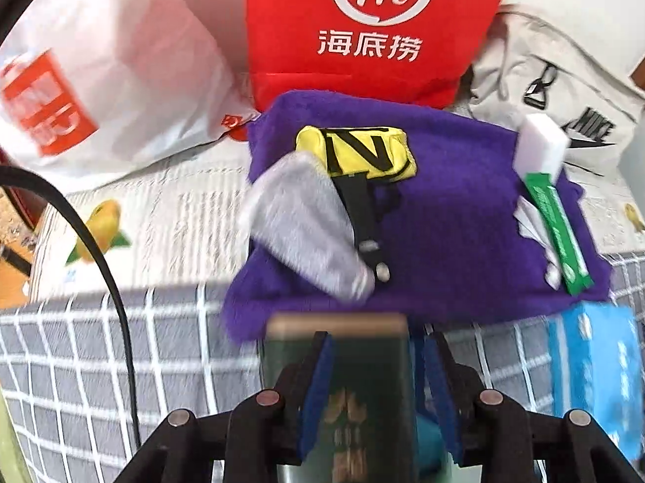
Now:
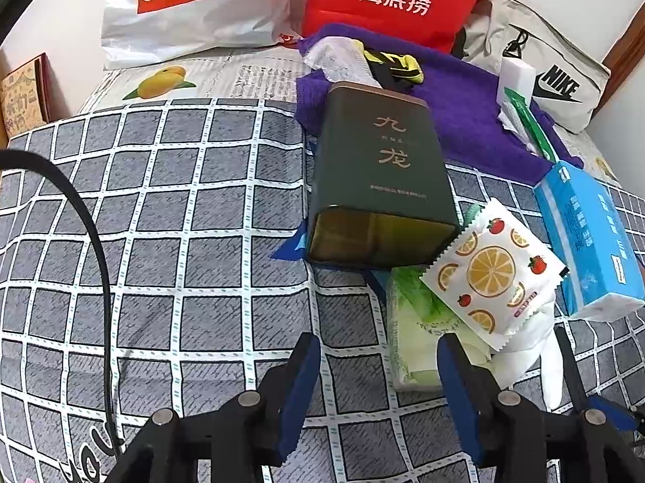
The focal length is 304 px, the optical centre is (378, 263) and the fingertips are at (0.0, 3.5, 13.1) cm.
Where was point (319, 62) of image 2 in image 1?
[257, 227]
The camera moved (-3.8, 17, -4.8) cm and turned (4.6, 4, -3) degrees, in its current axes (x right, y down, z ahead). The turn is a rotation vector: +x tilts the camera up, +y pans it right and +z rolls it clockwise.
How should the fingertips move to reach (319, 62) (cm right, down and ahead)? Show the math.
Same point in image 1: (257, 227)
Lens distortion: too large to triangulate
Depth by eye ≈ 22.8 cm
Right of the camera ≈ -5.3 cm
Down from the camera ≈ -18.3 cm
Offset = (right, down, depth) − fingertips = (-5.3, -18.3, 22.8) − (0.0, 3.5, 13.1) = (-5.3, -21.8, 9.7) cm
Between the fingers? no
